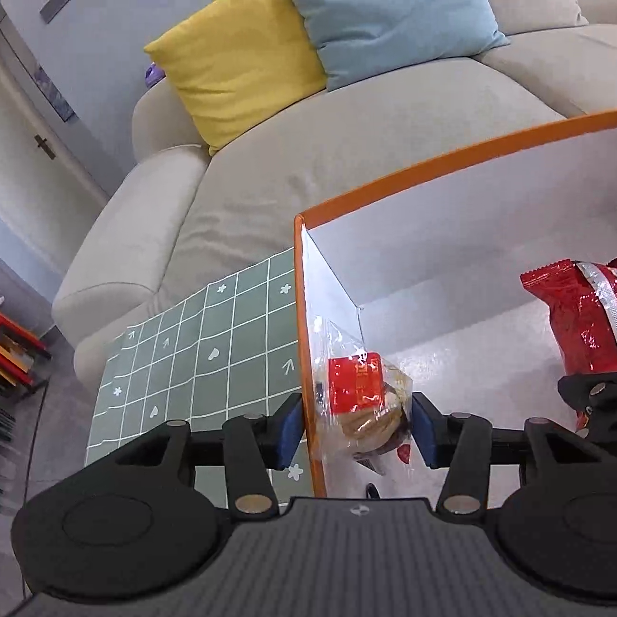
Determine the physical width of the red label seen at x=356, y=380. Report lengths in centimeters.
2.0 cm.
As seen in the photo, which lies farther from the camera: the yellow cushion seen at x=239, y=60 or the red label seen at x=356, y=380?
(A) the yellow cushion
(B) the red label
(A)
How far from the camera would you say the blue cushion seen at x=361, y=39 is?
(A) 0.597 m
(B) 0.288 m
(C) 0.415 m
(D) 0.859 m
(A)
